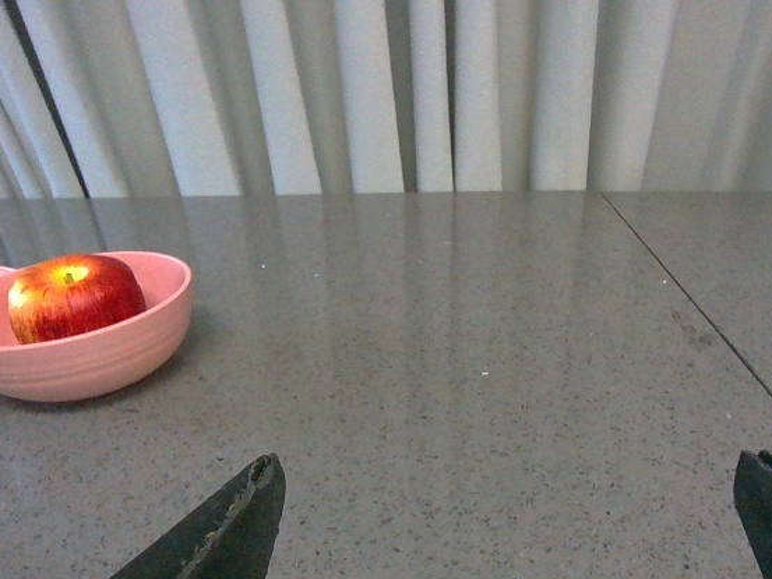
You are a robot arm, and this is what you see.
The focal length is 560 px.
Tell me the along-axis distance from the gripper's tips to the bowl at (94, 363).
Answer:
~16.8 cm
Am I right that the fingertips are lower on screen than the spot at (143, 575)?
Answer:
No
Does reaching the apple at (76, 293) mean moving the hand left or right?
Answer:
Left
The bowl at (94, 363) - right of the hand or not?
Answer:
No
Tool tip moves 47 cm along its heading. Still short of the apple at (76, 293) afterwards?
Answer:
No
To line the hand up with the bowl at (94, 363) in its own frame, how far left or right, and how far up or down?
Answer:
19.4 cm to the left, 8.5 cm down
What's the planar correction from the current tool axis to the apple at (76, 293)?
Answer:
21.9 cm to the left, 6.3 cm down
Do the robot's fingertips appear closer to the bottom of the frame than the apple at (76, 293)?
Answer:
Yes
